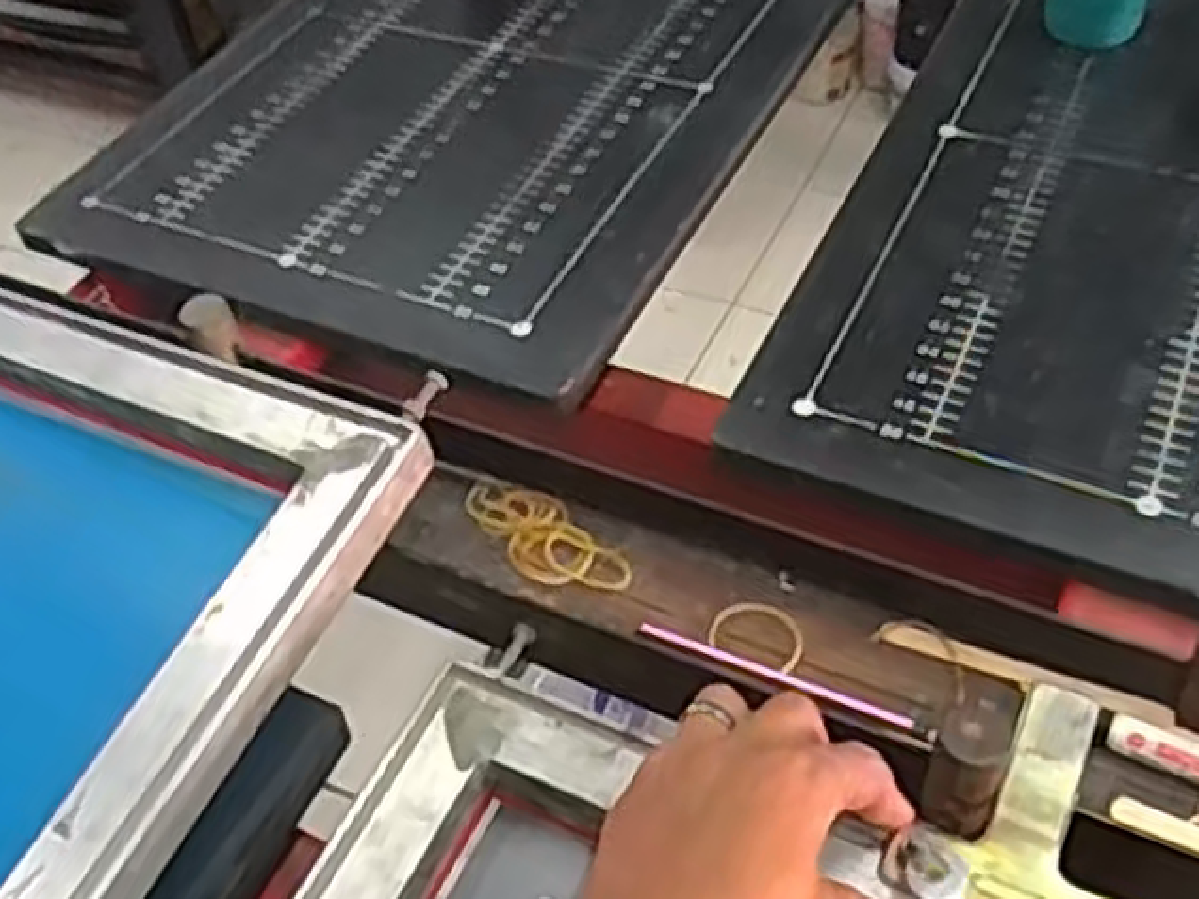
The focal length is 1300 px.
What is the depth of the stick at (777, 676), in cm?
53.2
